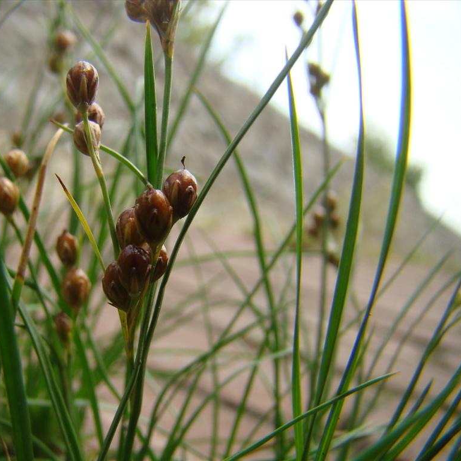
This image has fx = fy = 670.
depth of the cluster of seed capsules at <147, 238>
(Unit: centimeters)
About 3.7 cm.
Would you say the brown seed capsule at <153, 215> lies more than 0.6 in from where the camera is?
yes
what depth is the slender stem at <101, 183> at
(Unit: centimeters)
4.0 cm.
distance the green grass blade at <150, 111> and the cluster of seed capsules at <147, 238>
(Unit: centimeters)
0.9 cm
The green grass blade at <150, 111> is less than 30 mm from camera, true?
no
